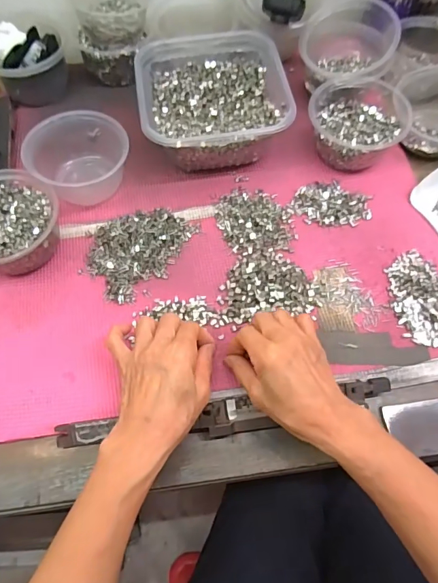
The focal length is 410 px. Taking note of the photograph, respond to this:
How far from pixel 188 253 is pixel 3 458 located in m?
0.274

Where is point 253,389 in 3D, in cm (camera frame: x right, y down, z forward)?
(3.0, 8.6, 36.1)

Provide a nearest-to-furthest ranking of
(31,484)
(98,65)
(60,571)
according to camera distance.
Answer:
(60,571) → (31,484) → (98,65)

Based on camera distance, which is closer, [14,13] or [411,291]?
[411,291]

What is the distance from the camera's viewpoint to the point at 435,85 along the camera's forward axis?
1.878 feet

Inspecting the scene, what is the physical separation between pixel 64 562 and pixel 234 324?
24.7 centimetres

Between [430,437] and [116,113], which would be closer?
[430,437]

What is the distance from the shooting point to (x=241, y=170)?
524 millimetres

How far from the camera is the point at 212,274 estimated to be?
1.509ft

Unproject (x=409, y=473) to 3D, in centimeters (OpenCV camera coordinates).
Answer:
(14.5, 13.9, 31.3)

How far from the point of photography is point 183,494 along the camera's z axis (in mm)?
996

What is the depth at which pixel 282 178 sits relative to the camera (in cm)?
52.2

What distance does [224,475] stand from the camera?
0.376 meters

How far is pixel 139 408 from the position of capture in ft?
1.093

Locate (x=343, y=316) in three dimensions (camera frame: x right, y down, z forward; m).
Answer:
(0.131, 0.027, 0.435)

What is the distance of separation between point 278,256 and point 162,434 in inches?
9.25

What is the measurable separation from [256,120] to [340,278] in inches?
8.46

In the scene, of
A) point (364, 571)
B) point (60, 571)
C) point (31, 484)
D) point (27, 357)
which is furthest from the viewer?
point (364, 571)

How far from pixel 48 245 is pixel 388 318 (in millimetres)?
367

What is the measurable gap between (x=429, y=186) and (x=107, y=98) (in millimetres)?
457

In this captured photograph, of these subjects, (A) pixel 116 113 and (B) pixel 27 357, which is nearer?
(B) pixel 27 357

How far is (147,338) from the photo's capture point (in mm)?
379

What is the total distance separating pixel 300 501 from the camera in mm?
500
